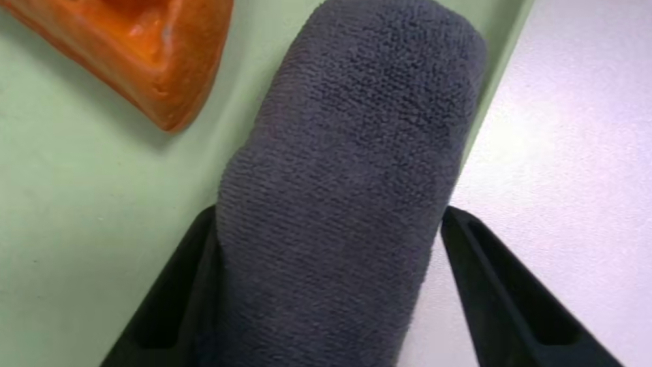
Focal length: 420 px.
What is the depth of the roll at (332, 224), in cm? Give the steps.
Actual size ≈ 5.7 cm
Edge pixels: (219, 187), (430, 256)
Size in pixels = √((430 - 219)² + (256 - 187)²) = 222 px
Distance = focal length · actual size / size in pixels = 420 · 5.7 / 222 = 10.8 cm
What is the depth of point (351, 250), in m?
0.101
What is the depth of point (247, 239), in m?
0.104
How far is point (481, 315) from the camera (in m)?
0.102
